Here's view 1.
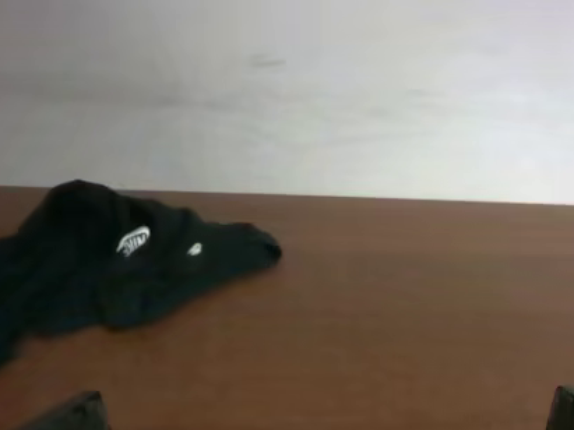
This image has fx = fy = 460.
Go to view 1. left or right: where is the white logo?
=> Left.
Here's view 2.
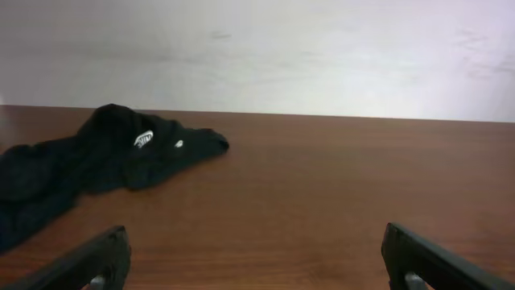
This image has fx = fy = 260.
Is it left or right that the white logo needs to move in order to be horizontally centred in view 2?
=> Right.
